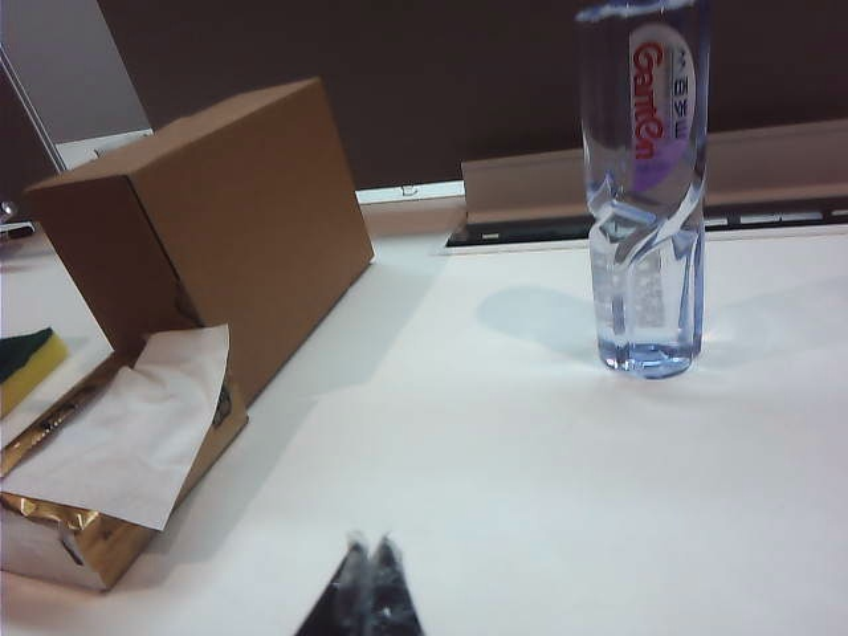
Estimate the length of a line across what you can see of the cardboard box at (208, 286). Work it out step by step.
True size ≈ 24.1 cm
Edge pixels: (110, 339), (358, 207)
Size in the image = √((358 − 110)² + (339 − 207)²) = 281 px
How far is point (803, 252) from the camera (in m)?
0.456
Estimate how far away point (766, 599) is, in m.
0.242
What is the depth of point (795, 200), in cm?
53.4
